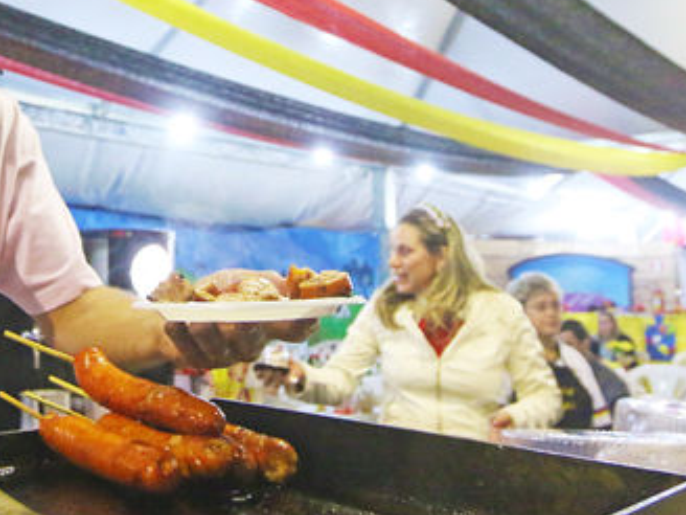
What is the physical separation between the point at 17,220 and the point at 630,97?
18.8 feet

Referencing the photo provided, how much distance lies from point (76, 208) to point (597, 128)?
651cm

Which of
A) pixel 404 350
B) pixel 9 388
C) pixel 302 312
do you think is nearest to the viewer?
pixel 302 312

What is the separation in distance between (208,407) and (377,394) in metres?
6.31

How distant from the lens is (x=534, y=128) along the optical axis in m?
12.0

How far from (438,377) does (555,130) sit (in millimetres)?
8180

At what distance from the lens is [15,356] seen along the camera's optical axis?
650cm

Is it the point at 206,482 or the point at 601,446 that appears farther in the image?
the point at 601,446

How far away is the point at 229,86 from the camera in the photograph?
19.5ft

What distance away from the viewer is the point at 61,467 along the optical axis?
192cm

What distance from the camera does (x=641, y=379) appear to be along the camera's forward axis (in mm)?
10753

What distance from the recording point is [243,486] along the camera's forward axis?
1886mm

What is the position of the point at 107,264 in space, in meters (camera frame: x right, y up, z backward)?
(-2.47, -0.08, -7.74)

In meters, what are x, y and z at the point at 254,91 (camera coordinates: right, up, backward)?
(-0.74, 1.35, -6.20)

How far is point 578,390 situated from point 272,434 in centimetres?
497

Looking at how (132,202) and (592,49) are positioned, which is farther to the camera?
(132,202)

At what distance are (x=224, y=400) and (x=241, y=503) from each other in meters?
0.49

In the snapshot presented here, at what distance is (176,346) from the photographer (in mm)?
1948

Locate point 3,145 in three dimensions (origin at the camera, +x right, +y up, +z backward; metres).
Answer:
(-1.02, 0.34, -2.14)

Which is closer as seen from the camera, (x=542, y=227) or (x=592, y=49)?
(x=592, y=49)

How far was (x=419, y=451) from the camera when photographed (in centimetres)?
184

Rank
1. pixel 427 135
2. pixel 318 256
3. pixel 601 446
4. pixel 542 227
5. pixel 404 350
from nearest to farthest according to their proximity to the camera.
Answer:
pixel 601 446 → pixel 404 350 → pixel 427 135 → pixel 318 256 → pixel 542 227

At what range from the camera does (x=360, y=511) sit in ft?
5.93
